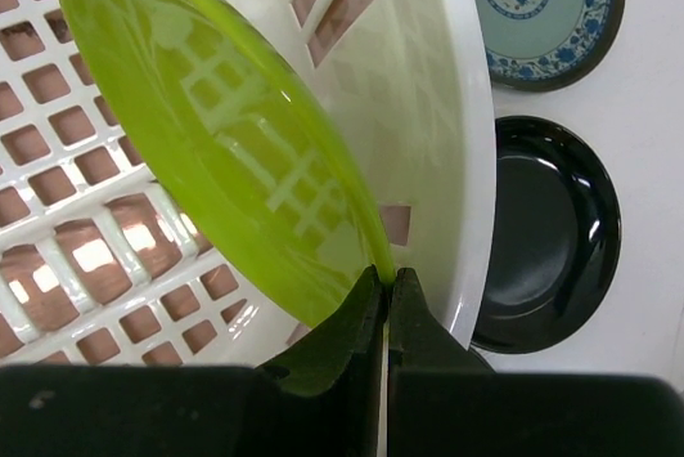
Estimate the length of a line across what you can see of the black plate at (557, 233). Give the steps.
Real size ≈ 14.3 cm
Edge pixels: (540, 349), (564, 128)
Size in the image = √((564 - 540)² + (349 - 128)²) = 222 px
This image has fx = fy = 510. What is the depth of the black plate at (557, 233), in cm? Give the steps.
Depth = focal length × real size / size in the image = 510 × 14.3 / 222 = 32.9 cm
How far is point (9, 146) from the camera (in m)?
0.237
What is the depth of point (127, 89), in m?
0.191
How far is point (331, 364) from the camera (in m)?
0.079
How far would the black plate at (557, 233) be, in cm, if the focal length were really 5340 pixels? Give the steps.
Depth = focal length × real size / size in the image = 5340 × 14.3 / 222 = 344.0 cm
